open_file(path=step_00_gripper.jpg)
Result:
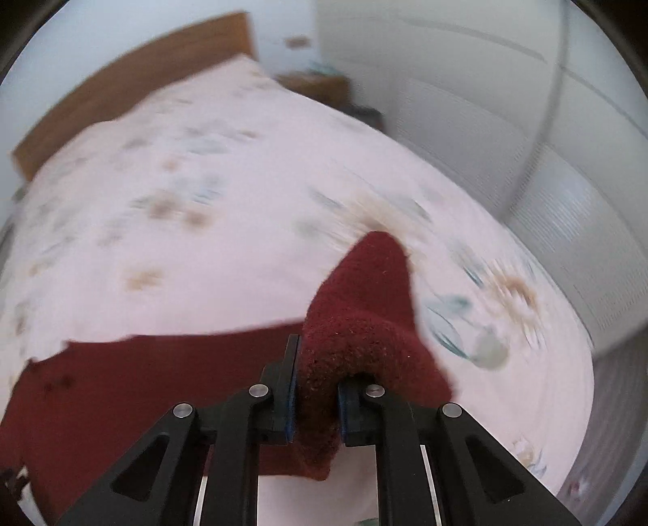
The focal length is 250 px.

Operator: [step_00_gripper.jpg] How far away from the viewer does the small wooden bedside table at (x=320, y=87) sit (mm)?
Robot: 1184 mm from the camera.
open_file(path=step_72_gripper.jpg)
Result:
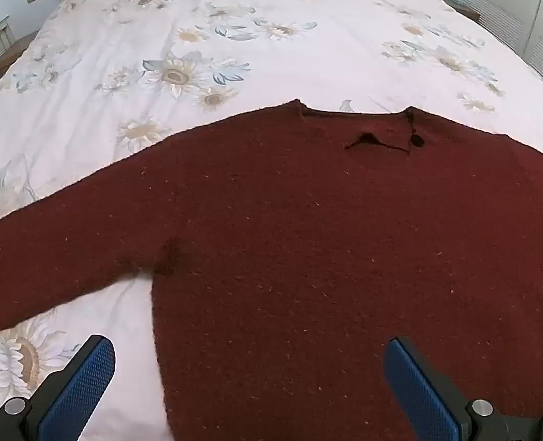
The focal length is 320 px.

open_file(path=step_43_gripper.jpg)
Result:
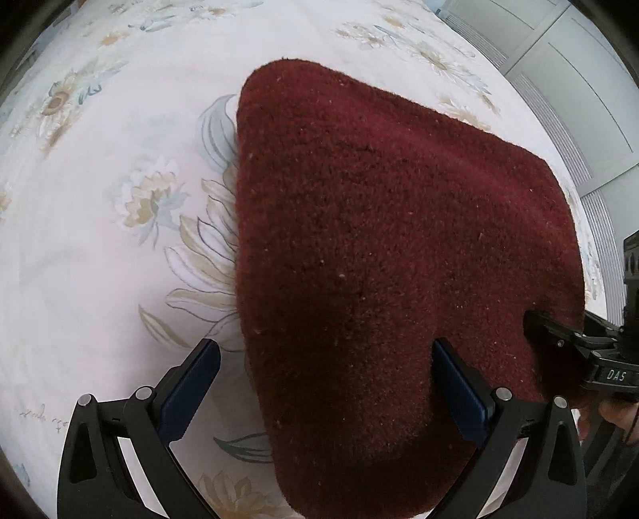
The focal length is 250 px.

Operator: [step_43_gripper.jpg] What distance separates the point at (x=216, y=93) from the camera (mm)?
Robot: 144 mm or so.
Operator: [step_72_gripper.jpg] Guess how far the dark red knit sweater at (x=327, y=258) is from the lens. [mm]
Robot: Somewhere near 286 mm.
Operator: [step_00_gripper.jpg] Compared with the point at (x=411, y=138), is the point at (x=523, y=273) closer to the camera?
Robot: Yes.
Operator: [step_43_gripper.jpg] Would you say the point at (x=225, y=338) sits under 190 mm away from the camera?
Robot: Yes.
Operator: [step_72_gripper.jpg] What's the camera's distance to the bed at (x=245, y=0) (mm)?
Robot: The camera is 761 mm from the bed at (x=245, y=0).
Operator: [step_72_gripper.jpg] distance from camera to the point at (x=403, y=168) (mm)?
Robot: Its depth is about 352 mm.
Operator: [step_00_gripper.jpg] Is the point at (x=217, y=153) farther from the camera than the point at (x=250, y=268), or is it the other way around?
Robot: The point at (x=217, y=153) is the farther one.
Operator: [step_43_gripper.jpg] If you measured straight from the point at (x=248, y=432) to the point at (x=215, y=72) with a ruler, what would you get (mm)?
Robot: About 272 mm, straight-line.
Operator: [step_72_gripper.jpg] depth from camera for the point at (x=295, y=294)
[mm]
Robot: Maybe 266 mm.
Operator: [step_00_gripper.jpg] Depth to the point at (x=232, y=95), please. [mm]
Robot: The depth is 767 mm.
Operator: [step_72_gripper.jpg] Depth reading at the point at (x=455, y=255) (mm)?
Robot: Close to 287 mm.
